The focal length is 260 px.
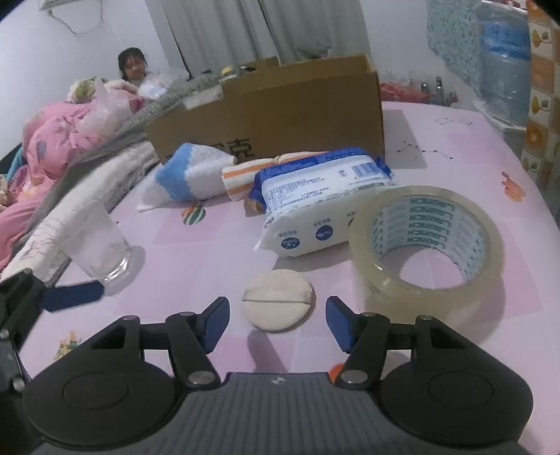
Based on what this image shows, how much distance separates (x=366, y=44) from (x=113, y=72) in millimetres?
2675

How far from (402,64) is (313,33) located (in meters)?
1.01

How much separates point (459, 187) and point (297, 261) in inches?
7.78

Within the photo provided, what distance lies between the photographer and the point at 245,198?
27.1 centimetres

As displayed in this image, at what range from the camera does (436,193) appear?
16.9 cm

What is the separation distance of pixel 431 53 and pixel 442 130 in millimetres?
2137

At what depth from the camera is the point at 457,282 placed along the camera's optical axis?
0.535 ft

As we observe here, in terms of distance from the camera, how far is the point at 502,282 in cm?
14.7

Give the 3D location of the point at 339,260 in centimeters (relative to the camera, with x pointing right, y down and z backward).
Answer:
(4.8, 1.7, -20.7)

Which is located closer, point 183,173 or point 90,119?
point 183,173

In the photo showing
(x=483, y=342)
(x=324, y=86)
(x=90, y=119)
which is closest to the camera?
(x=483, y=342)

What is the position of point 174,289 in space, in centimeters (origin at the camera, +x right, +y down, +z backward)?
(-9.8, 4.7, -22.8)

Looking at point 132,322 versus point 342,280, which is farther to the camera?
point 342,280

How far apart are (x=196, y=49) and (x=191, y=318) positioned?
3342 millimetres

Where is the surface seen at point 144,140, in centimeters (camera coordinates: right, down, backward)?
(-29.6, -21.6, -49.2)

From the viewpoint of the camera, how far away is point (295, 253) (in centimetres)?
20.4

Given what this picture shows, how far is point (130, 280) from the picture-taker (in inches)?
9.99

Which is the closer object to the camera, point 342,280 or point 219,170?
point 342,280

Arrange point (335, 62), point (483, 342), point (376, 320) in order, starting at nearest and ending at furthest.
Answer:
point (376, 320) → point (483, 342) → point (335, 62)

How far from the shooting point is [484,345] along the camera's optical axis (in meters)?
0.12

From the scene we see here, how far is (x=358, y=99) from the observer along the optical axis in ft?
0.75

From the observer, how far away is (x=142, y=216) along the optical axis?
347 millimetres

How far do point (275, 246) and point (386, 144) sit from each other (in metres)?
0.24
